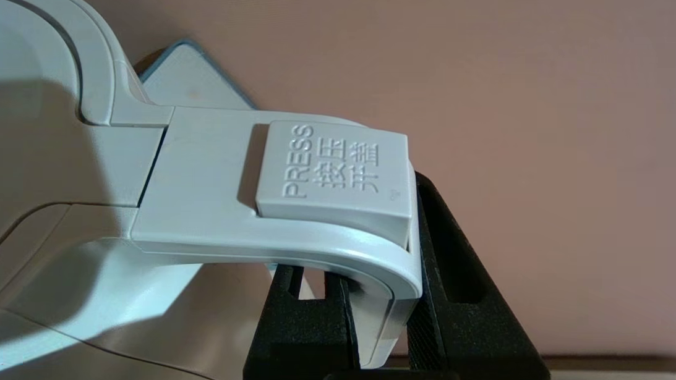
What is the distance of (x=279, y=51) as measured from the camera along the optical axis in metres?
0.292

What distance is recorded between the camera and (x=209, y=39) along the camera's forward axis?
296 mm

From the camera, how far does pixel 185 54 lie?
0.875ft

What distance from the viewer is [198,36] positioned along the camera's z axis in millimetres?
296

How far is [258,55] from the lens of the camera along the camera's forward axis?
0.298 meters

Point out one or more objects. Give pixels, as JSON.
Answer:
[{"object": "lid button", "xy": [333, 173]}]

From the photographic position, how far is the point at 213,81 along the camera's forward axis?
280 millimetres
